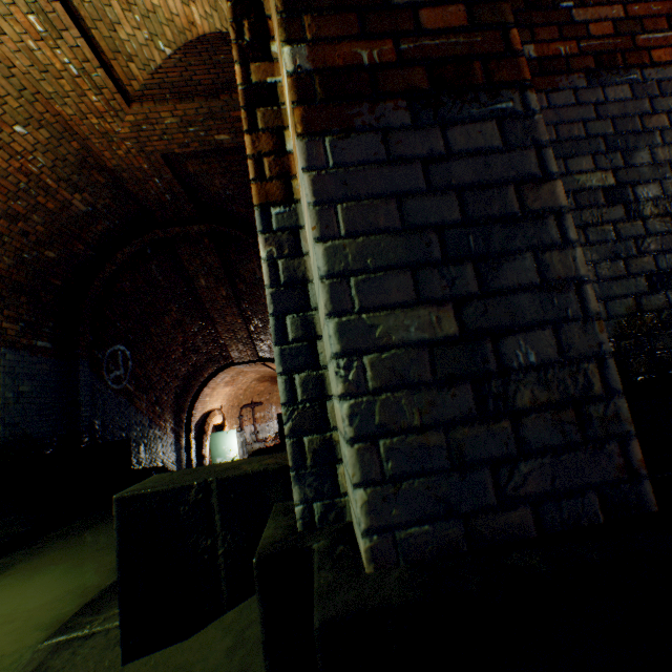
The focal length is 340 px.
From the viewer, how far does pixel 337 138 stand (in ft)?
2.79

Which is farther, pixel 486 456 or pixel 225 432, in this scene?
pixel 225 432

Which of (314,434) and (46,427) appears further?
(46,427)

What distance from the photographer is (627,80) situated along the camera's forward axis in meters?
1.76

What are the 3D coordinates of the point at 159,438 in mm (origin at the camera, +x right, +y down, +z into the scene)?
(-4805, 2780, 9125)

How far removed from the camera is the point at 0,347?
4.86 metres

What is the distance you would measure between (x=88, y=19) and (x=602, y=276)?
4870 mm

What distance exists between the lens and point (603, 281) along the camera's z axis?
5.20ft

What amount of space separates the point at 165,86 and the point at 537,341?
5052mm

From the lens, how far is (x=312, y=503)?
0.97 m

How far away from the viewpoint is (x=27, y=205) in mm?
4836

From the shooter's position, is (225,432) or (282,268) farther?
(225,432)

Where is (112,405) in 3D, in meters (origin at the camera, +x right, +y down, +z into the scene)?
(-4.85, 1.52, 7.31)

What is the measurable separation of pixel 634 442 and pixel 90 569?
3.24 m

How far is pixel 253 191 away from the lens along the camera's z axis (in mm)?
1124

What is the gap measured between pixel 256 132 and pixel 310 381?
0.87 metres

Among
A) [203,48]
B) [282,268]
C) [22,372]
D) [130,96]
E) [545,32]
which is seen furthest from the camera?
[22,372]

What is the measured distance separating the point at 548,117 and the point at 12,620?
396 centimetres

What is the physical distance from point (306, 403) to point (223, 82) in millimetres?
4663

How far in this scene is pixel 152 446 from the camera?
875 cm

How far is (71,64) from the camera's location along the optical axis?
3529 mm

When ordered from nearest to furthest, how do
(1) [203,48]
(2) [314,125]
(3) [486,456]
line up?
(3) [486,456] → (2) [314,125] → (1) [203,48]

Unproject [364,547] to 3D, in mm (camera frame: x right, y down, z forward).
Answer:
(60, 438, 695)
